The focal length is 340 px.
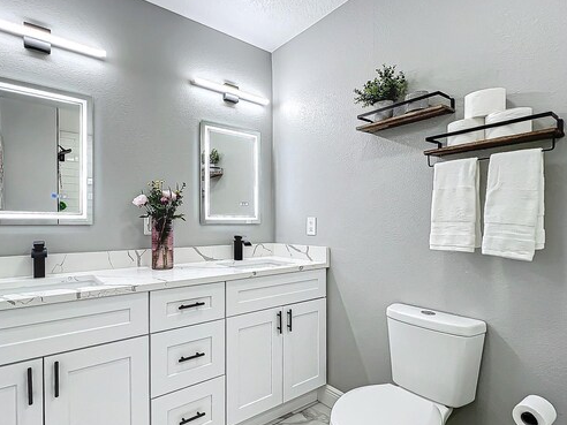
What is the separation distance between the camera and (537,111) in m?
1.40

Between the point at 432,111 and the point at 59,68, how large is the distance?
1.85 meters

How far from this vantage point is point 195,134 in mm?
2220

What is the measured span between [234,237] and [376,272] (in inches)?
37.8

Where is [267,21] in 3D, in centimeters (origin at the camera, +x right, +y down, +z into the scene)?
(-11, -125, 229)

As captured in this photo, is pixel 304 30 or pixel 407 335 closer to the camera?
pixel 407 335

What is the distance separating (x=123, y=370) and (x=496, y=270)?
159cm

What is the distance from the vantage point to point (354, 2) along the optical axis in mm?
2094

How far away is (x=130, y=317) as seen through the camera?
4.38 ft

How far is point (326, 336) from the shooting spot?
219 centimetres

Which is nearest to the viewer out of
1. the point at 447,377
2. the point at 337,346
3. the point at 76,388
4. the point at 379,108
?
the point at 76,388

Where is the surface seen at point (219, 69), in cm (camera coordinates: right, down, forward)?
(-45, -99, 237)

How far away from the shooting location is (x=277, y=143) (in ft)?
8.58

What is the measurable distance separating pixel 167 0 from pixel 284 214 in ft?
5.08

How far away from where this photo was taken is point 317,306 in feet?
6.97

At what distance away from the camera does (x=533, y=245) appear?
1.28 metres

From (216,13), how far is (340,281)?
1.86m

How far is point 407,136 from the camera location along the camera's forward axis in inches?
71.3

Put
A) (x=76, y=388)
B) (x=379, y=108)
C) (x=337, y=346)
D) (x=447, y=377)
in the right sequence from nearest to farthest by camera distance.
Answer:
(x=76, y=388)
(x=447, y=377)
(x=379, y=108)
(x=337, y=346)

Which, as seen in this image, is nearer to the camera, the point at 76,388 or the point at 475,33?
the point at 76,388

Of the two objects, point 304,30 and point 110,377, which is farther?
point 304,30

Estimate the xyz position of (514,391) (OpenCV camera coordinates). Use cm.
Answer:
(92, 72, 142)

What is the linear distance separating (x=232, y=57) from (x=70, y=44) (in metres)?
1.06
